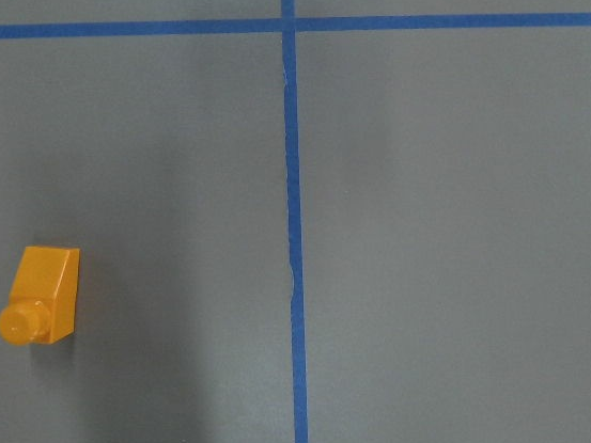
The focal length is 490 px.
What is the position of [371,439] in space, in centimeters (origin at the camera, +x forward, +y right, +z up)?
(37.4, 5.8, -16.6)

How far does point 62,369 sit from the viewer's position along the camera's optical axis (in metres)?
0.360

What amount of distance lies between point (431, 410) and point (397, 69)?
26.0cm

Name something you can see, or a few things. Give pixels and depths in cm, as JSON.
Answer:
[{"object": "bench", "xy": [453, 299], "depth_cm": 37.9}, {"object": "small orange studded plastic brick", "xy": [40, 296], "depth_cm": 32.7}]

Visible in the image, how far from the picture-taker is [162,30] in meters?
0.366

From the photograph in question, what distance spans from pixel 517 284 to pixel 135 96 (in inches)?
12.66

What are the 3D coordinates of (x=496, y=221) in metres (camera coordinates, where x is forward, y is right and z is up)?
(0.381, 0.153, 0.000)

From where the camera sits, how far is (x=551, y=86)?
384mm

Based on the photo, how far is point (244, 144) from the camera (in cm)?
36.9

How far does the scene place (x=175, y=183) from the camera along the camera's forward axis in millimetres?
366

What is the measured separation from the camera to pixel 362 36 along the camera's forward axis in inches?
14.76

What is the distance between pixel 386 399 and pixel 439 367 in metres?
0.048

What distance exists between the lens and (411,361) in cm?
37.6

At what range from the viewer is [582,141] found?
38.5 centimetres

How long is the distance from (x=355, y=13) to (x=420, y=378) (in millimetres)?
281
